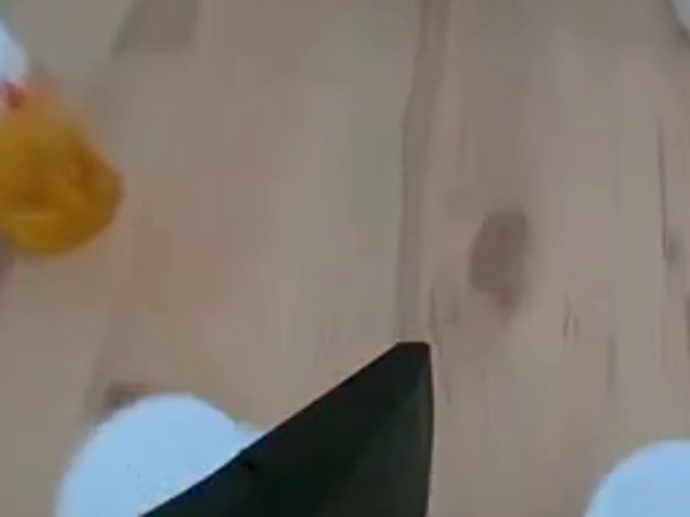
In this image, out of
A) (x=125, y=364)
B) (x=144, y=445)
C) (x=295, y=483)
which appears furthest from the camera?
(x=125, y=364)

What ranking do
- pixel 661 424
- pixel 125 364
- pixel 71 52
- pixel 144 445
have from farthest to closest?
pixel 71 52
pixel 125 364
pixel 661 424
pixel 144 445

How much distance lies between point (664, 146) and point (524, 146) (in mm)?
43

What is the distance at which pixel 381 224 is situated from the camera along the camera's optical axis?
269 millimetres

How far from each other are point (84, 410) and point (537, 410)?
129mm

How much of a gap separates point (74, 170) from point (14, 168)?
0.019m

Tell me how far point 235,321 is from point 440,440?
0.073 meters

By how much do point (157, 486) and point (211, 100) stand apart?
6.92 inches

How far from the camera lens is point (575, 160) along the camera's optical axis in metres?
0.258

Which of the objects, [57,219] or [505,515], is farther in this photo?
[57,219]

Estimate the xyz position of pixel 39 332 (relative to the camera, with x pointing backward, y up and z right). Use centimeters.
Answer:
(-28.8, -2.2, -8.9)

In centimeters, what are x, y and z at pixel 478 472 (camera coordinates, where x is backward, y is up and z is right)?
(-22.2, -5.4, 3.4)

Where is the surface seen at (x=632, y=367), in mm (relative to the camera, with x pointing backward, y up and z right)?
(-221, -29, 75)

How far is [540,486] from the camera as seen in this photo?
0.214m

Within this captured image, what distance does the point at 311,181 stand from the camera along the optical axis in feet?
0.935

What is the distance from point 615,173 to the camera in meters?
0.252

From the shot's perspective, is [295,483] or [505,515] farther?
[505,515]

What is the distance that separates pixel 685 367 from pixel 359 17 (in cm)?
17.3

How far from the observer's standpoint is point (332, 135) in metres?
0.292

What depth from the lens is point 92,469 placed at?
0.576 feet

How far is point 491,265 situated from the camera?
250 mm

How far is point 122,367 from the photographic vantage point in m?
0.272

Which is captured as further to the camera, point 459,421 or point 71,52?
point 71,52
